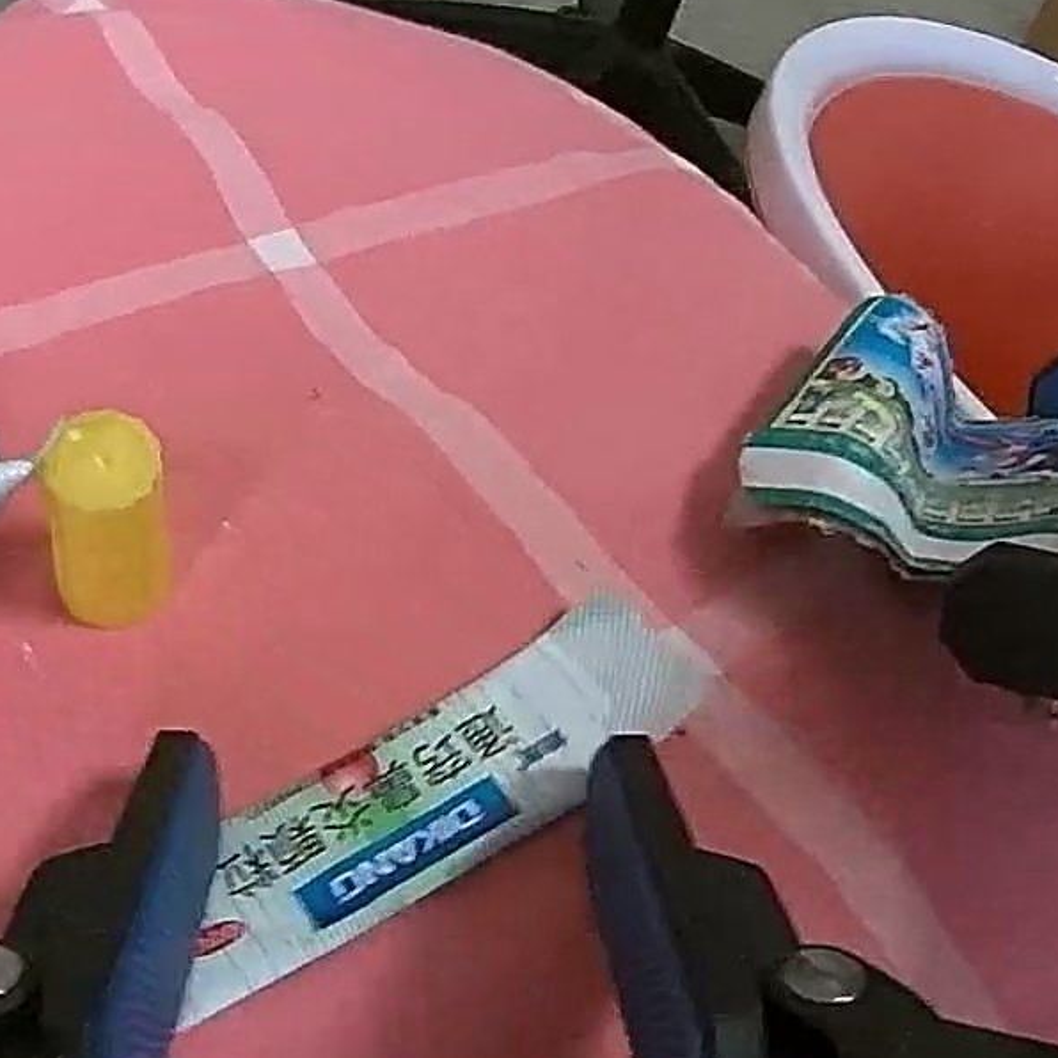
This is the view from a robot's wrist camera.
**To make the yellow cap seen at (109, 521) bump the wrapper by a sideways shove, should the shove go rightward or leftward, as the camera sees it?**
rightward

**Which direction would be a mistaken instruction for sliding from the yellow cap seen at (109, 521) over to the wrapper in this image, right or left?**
left

